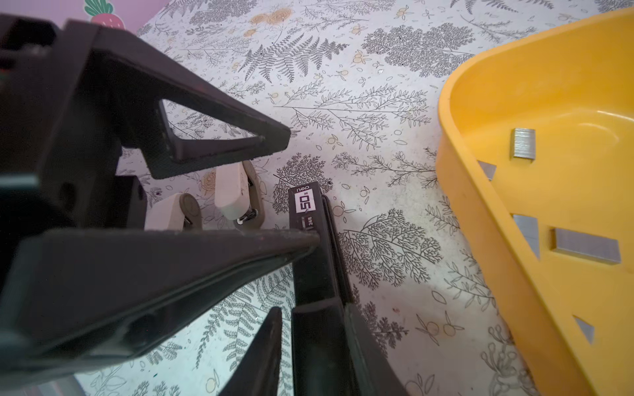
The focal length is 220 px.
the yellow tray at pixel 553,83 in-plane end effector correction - 17.0 centimetres right and 8.2 centimetres up
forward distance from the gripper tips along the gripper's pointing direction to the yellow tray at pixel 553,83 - 10.7 centimetres
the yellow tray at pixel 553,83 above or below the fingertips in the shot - above
